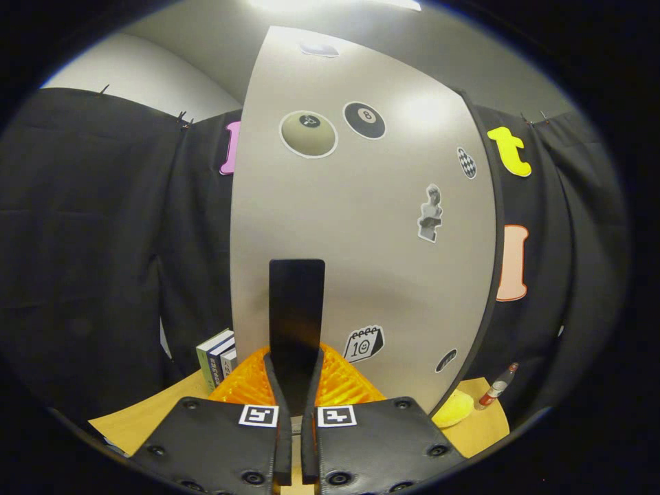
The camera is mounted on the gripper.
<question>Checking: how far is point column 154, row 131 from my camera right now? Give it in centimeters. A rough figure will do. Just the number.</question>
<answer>62</answer>
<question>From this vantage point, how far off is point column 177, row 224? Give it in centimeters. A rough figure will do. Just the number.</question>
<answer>72</answer>
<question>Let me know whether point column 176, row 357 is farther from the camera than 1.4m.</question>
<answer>nope</answer>
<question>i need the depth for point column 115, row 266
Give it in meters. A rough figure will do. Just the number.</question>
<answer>0.52</answer>
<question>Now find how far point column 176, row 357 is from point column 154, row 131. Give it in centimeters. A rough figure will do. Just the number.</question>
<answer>117</answer>
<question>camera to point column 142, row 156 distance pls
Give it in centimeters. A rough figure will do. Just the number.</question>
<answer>60</answer>
